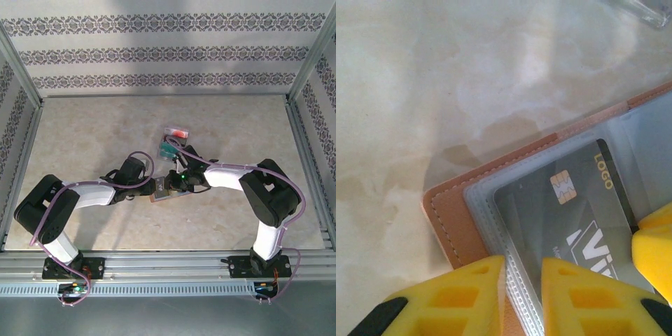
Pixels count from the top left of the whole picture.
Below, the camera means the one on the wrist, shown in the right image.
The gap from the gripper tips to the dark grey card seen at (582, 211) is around 1.2 inches.
